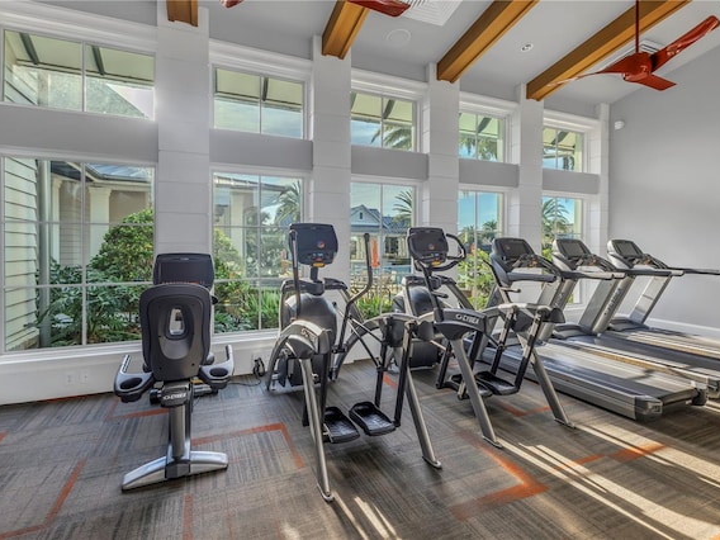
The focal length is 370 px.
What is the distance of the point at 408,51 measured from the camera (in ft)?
17.3

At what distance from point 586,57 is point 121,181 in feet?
21.1

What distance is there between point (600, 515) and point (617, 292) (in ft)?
13.6

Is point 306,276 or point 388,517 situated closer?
point 388,517

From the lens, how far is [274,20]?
4538mm

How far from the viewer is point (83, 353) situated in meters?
3.94

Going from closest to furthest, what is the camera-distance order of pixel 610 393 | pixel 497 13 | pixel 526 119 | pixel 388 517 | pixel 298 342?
pixel 388 517
pixel 298 342
pixel 610 393
pixel 497 13
pixel 526 119

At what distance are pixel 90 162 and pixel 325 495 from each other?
4060mm

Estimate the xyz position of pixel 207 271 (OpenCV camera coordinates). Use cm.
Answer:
(-145, 2, 357)

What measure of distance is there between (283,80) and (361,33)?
1.20 metres

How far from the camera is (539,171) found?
6.37 meters

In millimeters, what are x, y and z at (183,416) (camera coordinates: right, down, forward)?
(-1180, 976, 2504)

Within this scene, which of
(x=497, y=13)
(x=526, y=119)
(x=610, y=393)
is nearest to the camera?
(x=610, y=393)

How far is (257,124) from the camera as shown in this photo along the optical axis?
4.78 meters

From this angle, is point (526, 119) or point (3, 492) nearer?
point (3, 492)

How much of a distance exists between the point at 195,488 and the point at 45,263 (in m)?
3.10

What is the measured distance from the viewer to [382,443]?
2906 millimetres

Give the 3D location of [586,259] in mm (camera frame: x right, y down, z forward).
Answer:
(2901, -139, 4799)

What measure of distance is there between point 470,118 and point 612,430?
16.5 feet

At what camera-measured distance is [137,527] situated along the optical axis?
6.67ft

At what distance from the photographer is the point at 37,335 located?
156 inches

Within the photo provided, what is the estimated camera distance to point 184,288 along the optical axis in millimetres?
2273

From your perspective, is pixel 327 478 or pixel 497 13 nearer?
pixel 327 478
